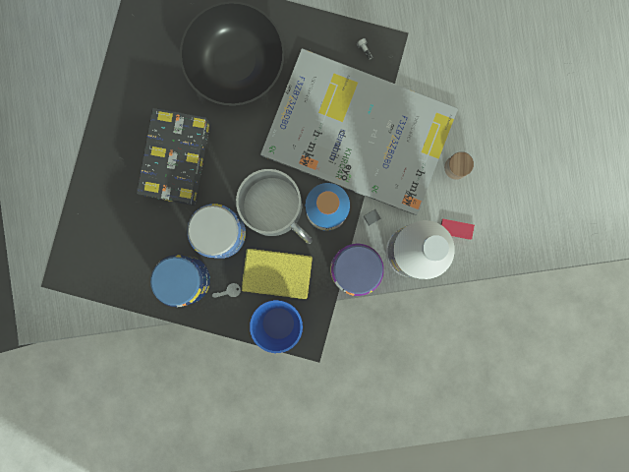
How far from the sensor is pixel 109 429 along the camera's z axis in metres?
2.077

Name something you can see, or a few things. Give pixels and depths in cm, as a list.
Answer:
- bottle [327,206]: 126.8 cm

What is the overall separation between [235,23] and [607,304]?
3.572 ft

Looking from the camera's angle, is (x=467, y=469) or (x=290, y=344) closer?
(x=290, y=344)

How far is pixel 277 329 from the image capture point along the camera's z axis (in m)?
1.434

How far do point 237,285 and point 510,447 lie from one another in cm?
77.6

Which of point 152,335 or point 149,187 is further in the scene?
point 152,335

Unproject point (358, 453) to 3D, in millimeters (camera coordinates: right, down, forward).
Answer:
(93, 464, 2074)

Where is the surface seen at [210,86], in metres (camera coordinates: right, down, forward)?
(-0.153, -0.221, 1.433)

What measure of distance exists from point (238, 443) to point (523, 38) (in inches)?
42.37

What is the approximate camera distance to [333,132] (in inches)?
56.33

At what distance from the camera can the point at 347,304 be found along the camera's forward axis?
208.4 centimetres

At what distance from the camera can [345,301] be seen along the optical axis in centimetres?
208.4

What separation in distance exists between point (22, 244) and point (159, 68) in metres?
0.332

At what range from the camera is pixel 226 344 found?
2.082 metres

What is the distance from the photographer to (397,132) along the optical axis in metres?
1.431

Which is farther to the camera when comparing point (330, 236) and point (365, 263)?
point (330, 236)

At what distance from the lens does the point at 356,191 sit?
1.428 m
